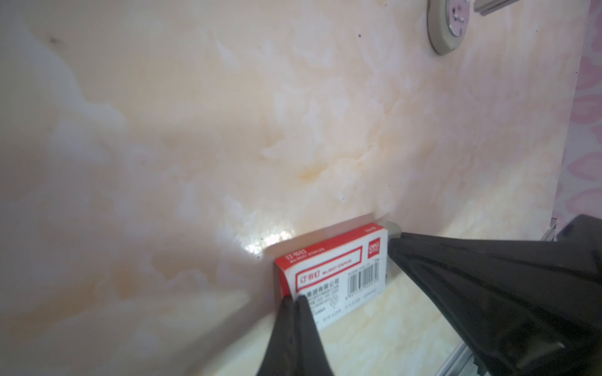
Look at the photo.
Find the distance between the point at x=373, y=309 and the camera. Measure in cm. -> 14.6
What's the distance to the point at x=168, y=239 from the camera position? Measure in cm. -> 7.4
Of the two, the point at x=536, y=278 and the point at x=103, y=199, which is closest to the camera? -> point at x=103, y=199
Depth of the point at x=90, y=305 from the viewer? Measure in cm. -> 6.5
